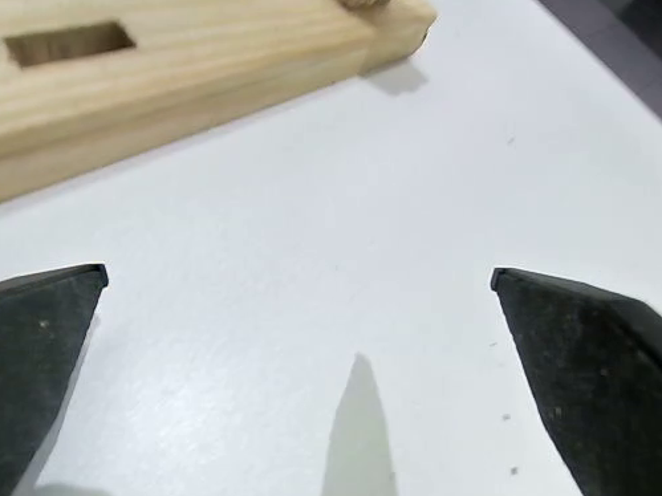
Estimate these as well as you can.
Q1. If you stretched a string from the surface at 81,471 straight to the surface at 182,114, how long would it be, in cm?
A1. 11.1 cm or so.

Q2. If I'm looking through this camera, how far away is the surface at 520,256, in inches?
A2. Roughly 7.8 in.

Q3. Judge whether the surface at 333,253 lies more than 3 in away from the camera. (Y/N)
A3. Y

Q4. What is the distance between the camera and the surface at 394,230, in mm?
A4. 171 mm.

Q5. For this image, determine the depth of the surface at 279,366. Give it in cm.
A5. Around 12.2 cm.

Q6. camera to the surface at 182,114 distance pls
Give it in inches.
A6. I'd say 5.5 in.

